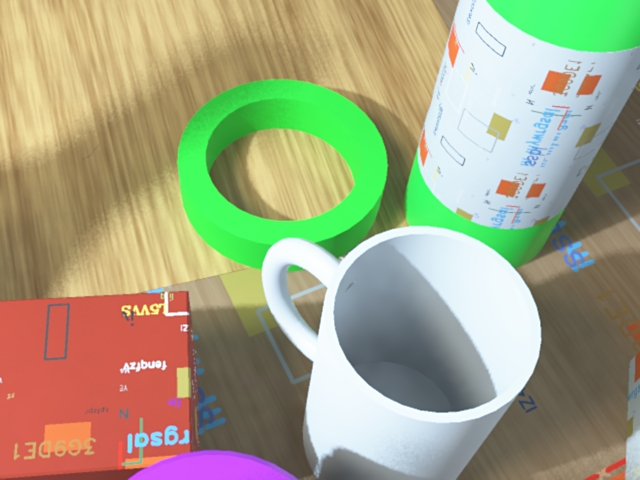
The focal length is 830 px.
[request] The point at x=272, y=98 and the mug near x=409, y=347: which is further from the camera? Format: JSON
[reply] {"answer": "point at x=272, y=98"}
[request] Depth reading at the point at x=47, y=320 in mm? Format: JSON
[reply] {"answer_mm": 301}
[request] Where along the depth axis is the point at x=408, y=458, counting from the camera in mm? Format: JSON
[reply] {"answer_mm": 281}
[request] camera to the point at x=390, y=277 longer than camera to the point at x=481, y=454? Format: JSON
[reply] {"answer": false}
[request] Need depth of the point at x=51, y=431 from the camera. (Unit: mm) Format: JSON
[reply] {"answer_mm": 279}
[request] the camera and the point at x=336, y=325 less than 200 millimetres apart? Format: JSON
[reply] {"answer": false}
